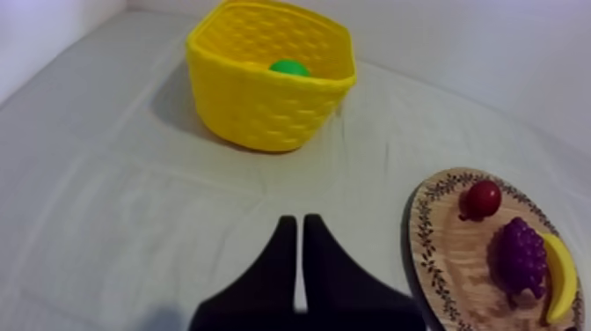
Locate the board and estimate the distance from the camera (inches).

(439, 256), 14 inches

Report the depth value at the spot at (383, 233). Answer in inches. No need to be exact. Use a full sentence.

Measured from the camera, the spot at (383, 233) is 15 inches away.

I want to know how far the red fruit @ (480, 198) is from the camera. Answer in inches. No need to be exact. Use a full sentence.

Looking through the camera, the red fruit @ (480, 198) is about 16 inches away.

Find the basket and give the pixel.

(263, 110)

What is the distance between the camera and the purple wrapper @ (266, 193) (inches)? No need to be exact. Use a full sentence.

I can't find the purple wrapper in this picture.

